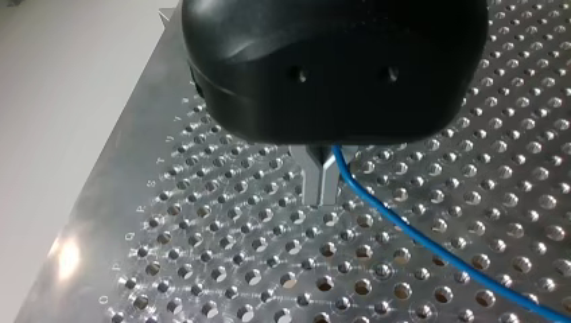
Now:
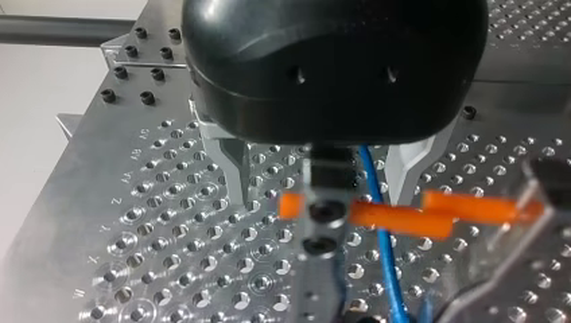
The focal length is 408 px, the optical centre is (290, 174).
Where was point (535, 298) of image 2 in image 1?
[508, 91]
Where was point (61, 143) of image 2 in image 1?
[162, 30]
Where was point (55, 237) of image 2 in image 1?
[167, 72]
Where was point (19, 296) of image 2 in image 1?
[148, 103]
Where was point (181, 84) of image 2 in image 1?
out of view
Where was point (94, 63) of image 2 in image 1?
out of view
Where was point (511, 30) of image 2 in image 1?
out of view
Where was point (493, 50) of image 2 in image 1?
out of view
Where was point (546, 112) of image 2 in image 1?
out of view
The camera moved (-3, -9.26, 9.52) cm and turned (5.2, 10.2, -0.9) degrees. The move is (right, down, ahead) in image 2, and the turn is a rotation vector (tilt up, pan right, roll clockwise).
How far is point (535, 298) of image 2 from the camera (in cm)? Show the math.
Match in image 1: (508, 91)
Lens distortion: small
With the camera's turn undone = (508, 91) rotated by (-5.2, -10.2, 0.9) degrees = (421, 136)
Disparity in y = 136 - 298 = -162 px
Pixels from centre = 136 - 174 = -38 px
Depth = (focal length * move down - pixels from centre * move ahead) / disparity = (408 * (-9.26) - (-38) * 9.52) / (-162) = (-3778.08 - (-361.76)) / (-162) = -3416.32 / (-162) = 21.1 cm
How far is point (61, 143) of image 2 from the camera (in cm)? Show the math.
Match in image 1: (162, 30)
Lens distortion: small
With the camera's turn undone = (162, 30) rotated by (-5.2, -10.2, 0.9) degrees = (84, 59)
Disparity in y = 59 - 143 = -84 px
Pixels from centre = 59 - 174 = -115 px
Depth = (focal length * move down - pixels from centre * move ahead) / disparity = (408 * (-9.26) - (-115) * 9.52) / (-84) = (-3778.08 - (-1094.8)) / (-84) = -2683.28 / (-84) = 31.9 cm
